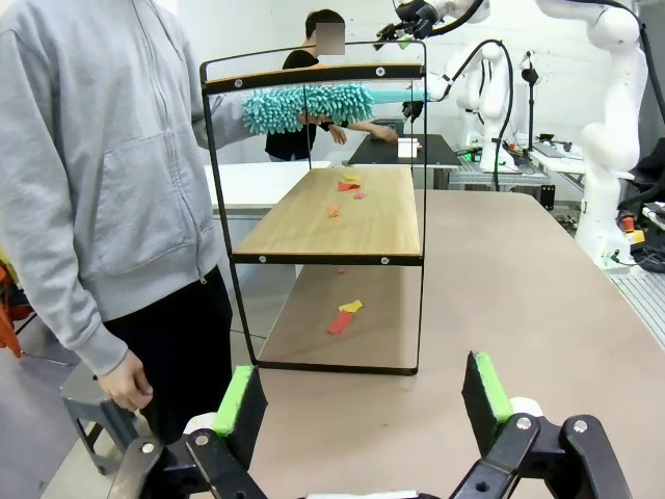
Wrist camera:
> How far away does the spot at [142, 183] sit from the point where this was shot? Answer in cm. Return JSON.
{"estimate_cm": 48.7}
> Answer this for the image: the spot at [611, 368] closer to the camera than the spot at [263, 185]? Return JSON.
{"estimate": true}
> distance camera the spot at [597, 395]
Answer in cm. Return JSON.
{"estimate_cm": 35.9}
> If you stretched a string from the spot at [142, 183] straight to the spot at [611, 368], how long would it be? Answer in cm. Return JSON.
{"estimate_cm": 70.1}
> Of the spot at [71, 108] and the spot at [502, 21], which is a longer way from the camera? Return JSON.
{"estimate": "spot at [502, 21]"}
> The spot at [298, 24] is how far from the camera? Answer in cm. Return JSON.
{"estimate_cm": 290.5}
